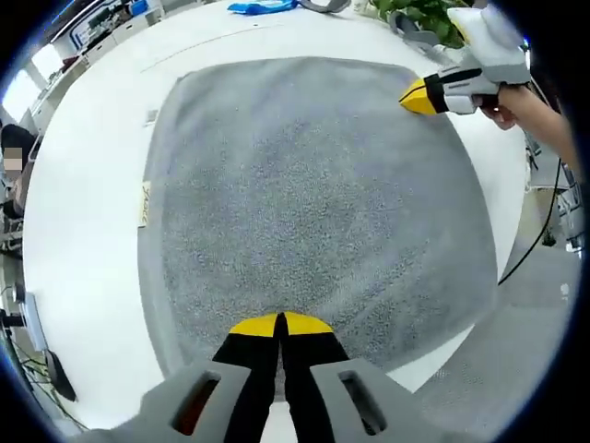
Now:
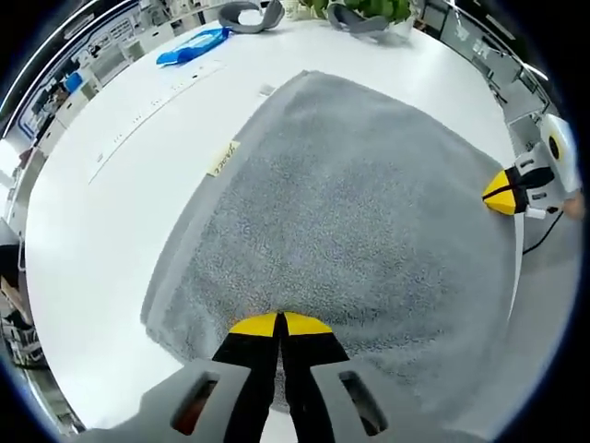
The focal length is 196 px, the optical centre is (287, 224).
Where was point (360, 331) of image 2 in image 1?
[302, 197]
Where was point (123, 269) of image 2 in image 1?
[143, 120]
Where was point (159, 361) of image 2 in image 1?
[127, 187]
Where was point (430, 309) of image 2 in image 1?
[382, 222]
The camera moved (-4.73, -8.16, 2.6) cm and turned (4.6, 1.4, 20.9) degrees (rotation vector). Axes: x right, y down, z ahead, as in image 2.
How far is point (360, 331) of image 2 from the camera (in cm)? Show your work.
Match in image 1: (302, 197)
Lens distortion: too large to triangulate
Estimated depth ≈ 11.0 cm
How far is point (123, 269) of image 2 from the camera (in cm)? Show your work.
Match in image 1: (143, 120)
Lens distortion: too large to triangulate
Estimated depth ≈ 13.1 cm
